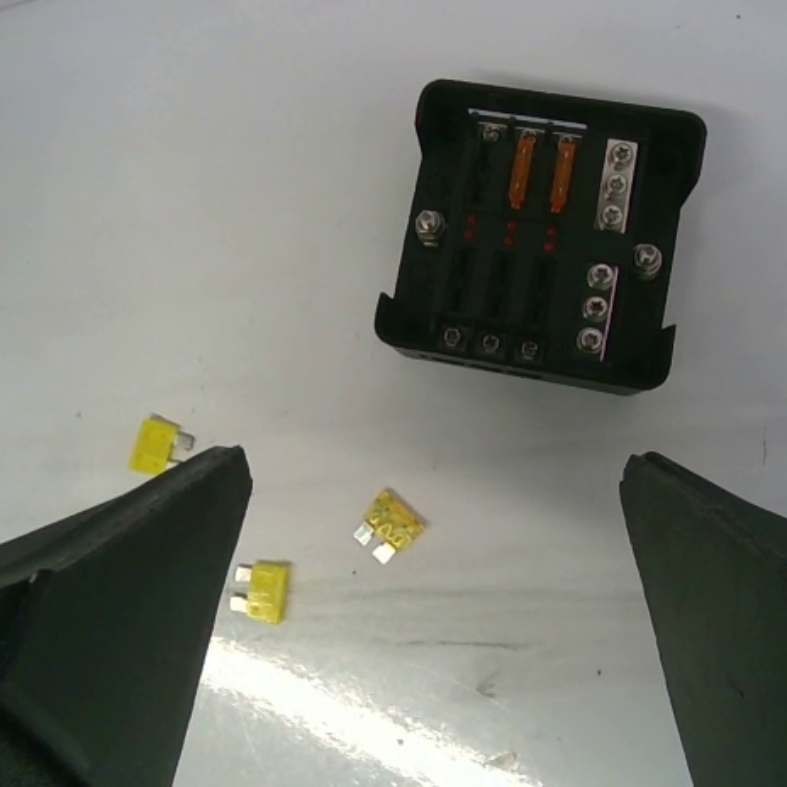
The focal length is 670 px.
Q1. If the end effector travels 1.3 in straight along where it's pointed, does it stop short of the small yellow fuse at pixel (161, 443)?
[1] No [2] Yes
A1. 2

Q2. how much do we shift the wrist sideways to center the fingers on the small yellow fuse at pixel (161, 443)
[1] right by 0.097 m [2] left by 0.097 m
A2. 2

